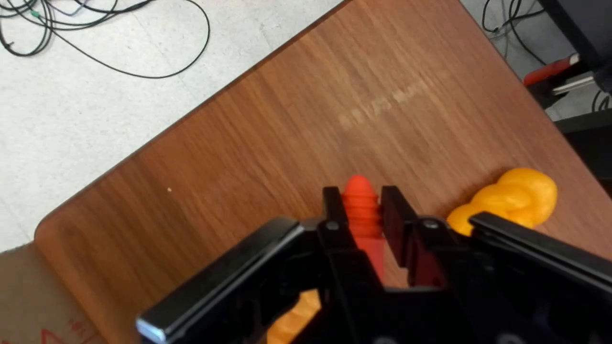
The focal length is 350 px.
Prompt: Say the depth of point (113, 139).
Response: 1044 mm

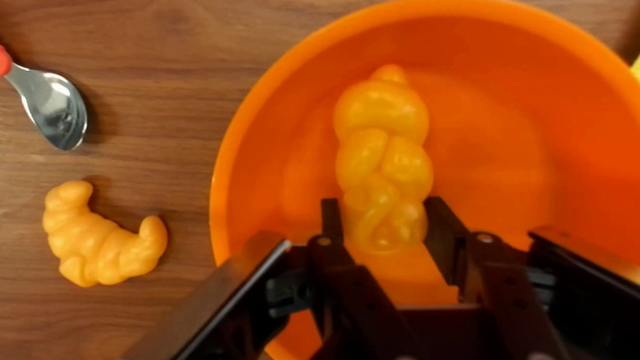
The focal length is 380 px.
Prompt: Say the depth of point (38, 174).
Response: 205 mm

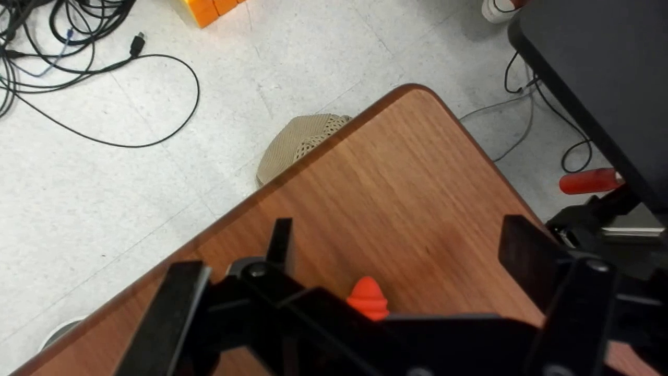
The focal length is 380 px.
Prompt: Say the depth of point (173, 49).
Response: 1006 mm

